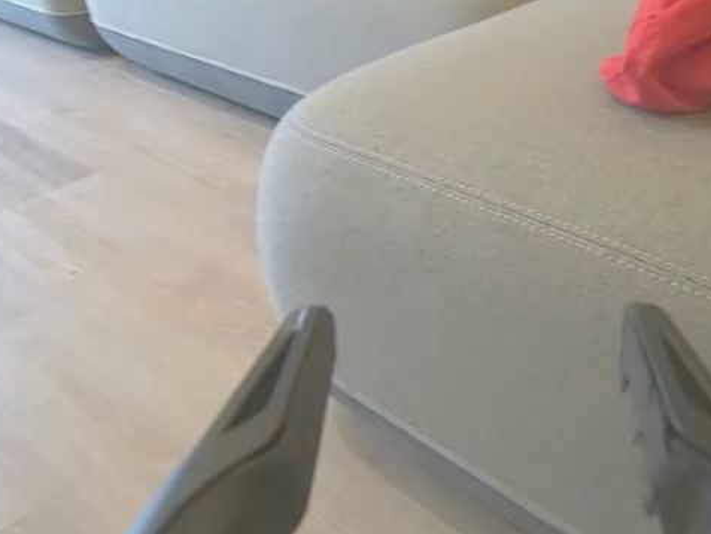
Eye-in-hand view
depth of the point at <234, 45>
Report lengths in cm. 128.6
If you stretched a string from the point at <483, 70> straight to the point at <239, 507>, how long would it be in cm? 52.3
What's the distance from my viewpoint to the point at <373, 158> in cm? 52.6
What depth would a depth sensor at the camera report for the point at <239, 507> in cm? 7.9
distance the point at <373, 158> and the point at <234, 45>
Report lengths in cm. 84.4
